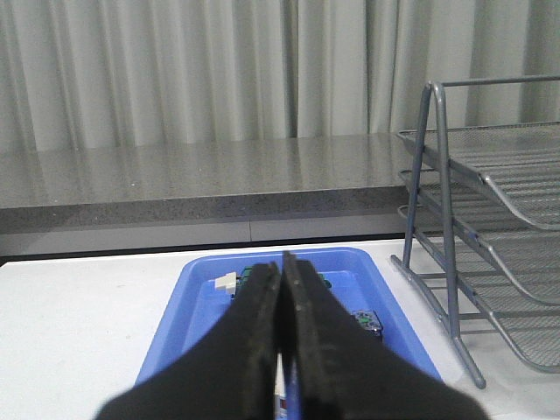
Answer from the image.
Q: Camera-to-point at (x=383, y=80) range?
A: 1.23 m
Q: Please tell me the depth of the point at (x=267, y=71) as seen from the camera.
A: 1.23 m
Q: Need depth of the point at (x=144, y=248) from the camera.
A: 0.75 m
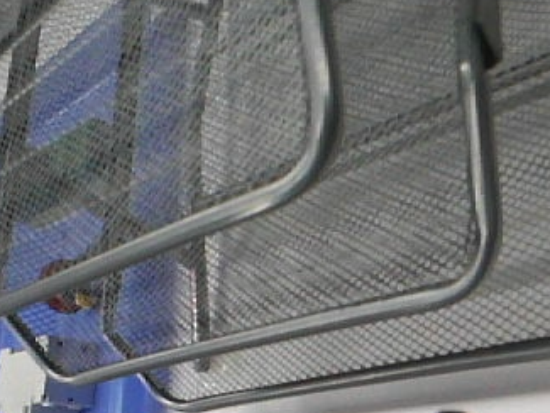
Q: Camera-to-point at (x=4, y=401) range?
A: 0.55 m
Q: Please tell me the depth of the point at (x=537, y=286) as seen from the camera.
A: 0.27 m
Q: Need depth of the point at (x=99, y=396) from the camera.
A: 0.54 m
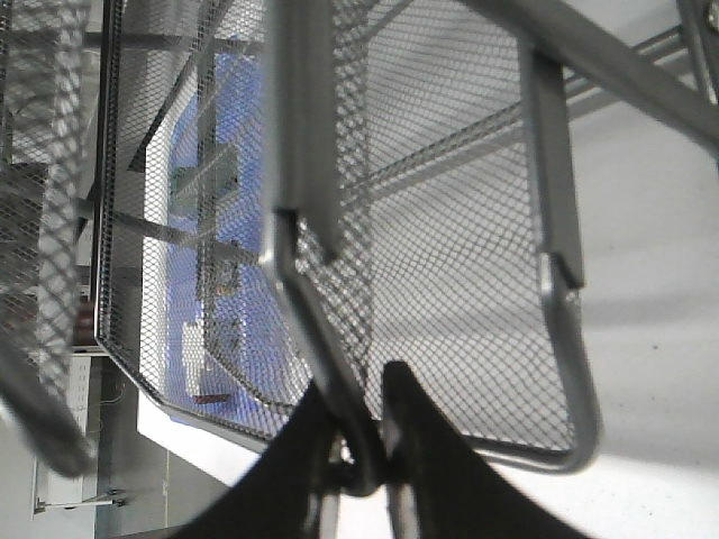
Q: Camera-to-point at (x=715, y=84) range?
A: 0.14 m
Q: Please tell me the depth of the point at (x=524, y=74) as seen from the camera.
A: 0.12 m
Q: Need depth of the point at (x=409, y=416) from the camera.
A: 0.09 m
